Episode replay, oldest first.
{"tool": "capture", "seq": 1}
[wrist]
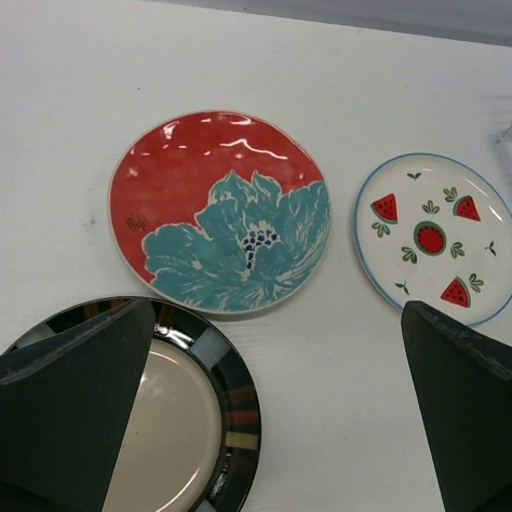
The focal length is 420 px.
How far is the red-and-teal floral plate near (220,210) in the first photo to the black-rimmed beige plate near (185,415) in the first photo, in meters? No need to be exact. about 0.19 meters
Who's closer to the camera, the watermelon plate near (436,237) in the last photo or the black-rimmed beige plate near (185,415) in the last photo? the black-rimmed beige plate
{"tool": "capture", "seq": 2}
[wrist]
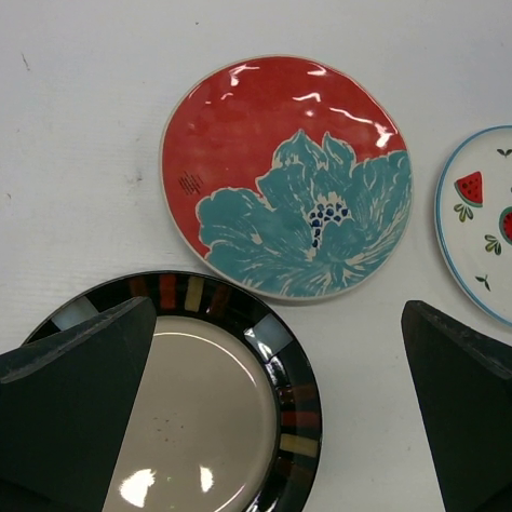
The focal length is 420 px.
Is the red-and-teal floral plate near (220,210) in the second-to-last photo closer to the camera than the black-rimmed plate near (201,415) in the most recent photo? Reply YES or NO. NO
